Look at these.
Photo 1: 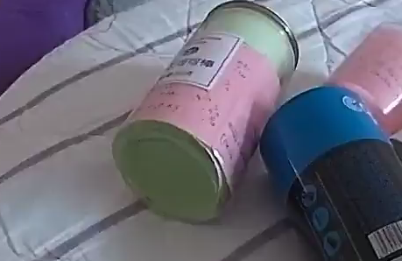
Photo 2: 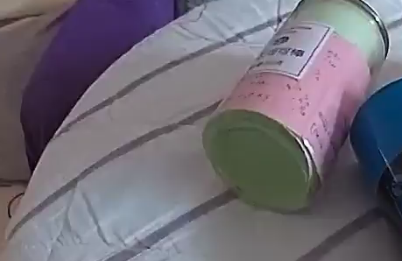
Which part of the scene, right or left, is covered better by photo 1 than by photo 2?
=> right
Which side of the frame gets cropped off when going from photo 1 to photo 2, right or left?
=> right
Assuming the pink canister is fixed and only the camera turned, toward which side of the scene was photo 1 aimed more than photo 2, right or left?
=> right
